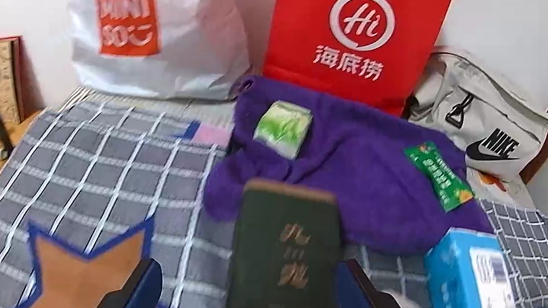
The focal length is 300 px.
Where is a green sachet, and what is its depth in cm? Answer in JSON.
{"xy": [439, 176], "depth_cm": 36.1}
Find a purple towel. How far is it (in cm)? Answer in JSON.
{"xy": [355, 160], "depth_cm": 36.2}
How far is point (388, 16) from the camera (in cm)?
30.4
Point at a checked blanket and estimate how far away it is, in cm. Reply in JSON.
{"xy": [85, 180], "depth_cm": 27.6}
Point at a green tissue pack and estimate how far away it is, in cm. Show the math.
Location: (284, 128)
Opposite edges: (261, 117), (305, 137)
Size in the image = √((305 - 261)² + (137 - 117)²) = 48 px
Physical size ≈ 5.7 cm
Distance from the camera = focal length × physical size / size in the image = 300 × 5.7 / 48 = 35.6 cm
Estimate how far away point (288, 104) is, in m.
0.37
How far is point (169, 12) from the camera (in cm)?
26.2
